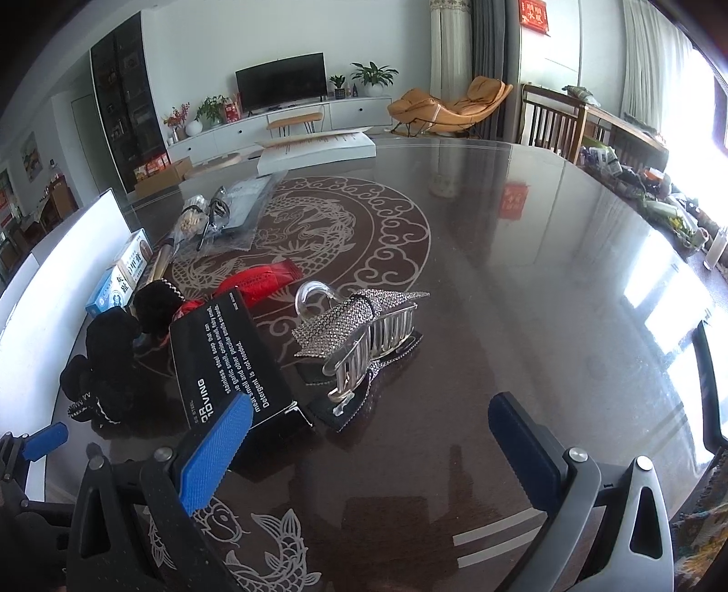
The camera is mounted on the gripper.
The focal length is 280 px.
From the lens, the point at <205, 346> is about 14cm away.
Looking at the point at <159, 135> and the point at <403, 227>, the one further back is the point at <159, 135>.
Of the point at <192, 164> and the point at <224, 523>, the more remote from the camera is the point at <192, 164>.
